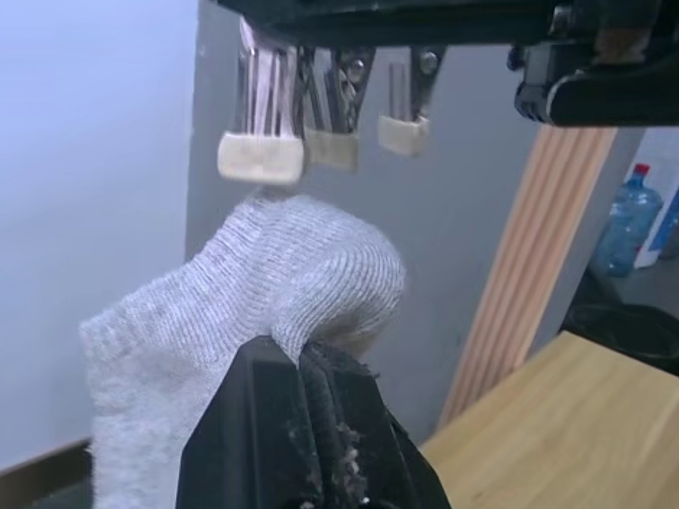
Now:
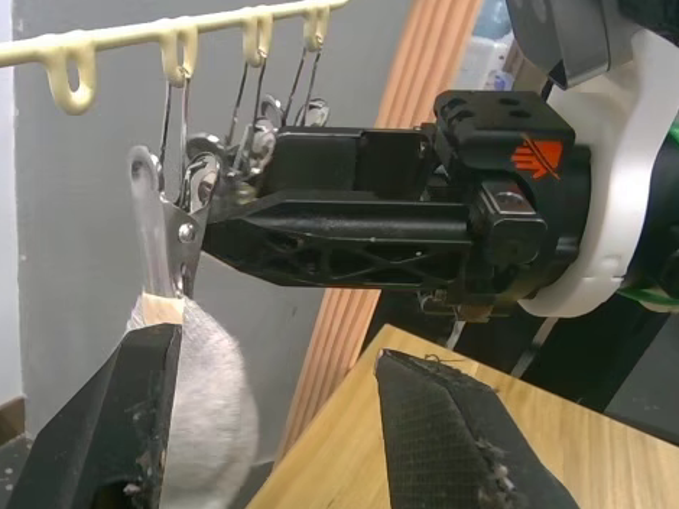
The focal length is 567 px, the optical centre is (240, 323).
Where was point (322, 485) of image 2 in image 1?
[469, 476]
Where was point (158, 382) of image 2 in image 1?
on the gripper
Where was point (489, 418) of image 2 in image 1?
on the gripper
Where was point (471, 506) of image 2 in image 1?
on the gripper
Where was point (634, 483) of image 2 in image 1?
out of view
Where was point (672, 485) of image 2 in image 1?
out of view
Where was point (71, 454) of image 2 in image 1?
on the gripper
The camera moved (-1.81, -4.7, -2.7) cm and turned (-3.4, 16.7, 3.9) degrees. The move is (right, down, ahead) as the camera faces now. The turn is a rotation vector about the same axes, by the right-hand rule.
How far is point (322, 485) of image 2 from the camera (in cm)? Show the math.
In image 1: (469, 476)
Lens distortion: small
Without the rotation = (469, 476) rotated by (3.4, -16.7, -3.9) degrees = (299, 422)
Parallax in y = 422 - 485 = -63 px
Pixels from centre = 422 - 323 = 99 px
Depth = (focal length × move down - pixels from centre × move ahead) / parallax = (567 × (-4.7) - 99 × (-2.7)) / (-63) = (-2664.9 - (-267.3)) / (-63) = -2397.6 / (-63) = 38.1 cm
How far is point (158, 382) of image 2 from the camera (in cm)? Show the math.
In image 1: it moves with the camera, so can't triangulate
Depth by eye ≈ 7.6 cm
